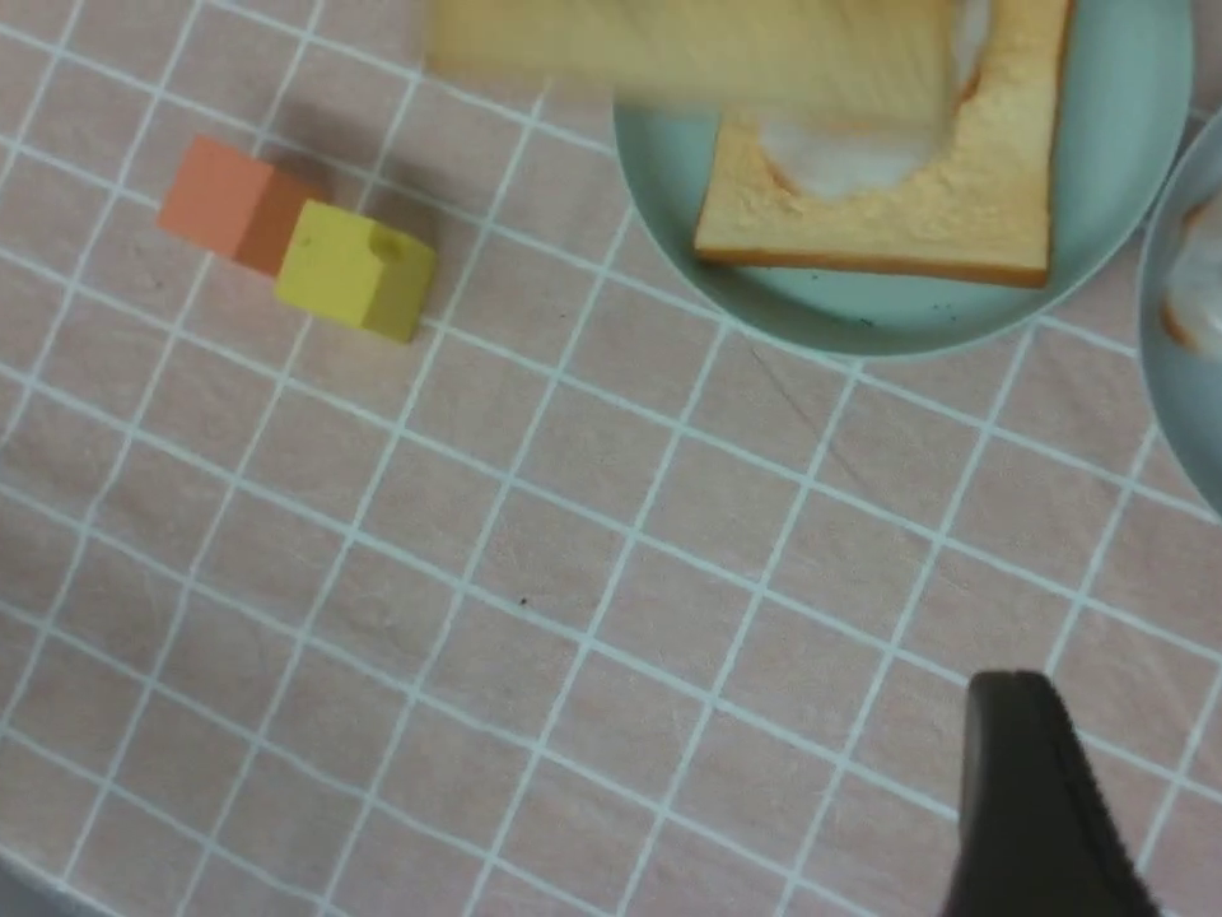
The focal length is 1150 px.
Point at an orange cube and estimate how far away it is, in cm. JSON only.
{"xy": [232, 208], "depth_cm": 40.2}
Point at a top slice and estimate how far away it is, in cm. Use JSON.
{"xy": [825, 59], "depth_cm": 22.9}
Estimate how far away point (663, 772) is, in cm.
39.7
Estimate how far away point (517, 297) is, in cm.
42.0
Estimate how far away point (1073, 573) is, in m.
0.378
